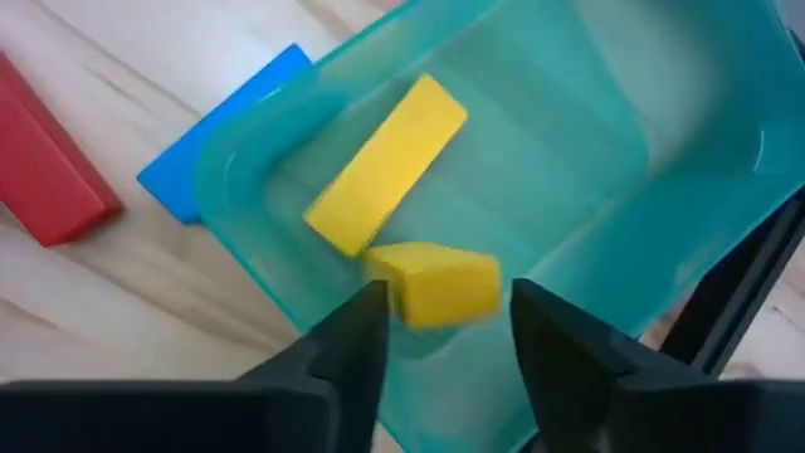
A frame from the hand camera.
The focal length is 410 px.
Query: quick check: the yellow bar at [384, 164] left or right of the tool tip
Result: left
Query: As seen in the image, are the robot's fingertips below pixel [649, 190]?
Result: yes
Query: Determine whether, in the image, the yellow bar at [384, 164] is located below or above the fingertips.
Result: above
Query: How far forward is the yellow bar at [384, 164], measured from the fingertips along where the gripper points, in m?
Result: roughly 0.06 metres
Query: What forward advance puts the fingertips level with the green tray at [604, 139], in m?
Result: roughly 0.11 metres
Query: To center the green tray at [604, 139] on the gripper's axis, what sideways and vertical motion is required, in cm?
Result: right: 9 centimetres; up: 3 centimetres
